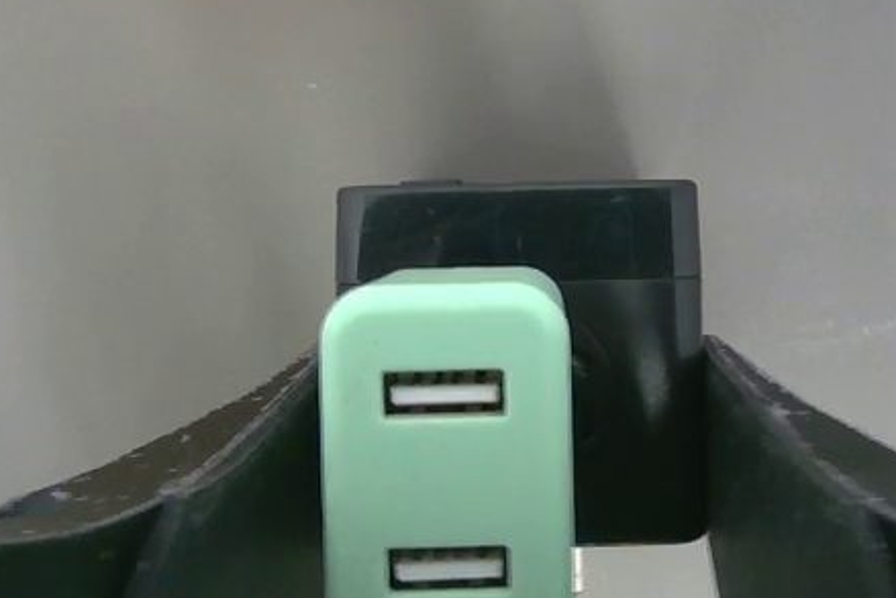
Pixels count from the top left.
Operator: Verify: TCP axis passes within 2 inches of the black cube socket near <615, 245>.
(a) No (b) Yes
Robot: b
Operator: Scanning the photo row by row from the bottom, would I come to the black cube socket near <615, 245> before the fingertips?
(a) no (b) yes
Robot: a
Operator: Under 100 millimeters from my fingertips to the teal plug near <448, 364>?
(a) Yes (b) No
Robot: a
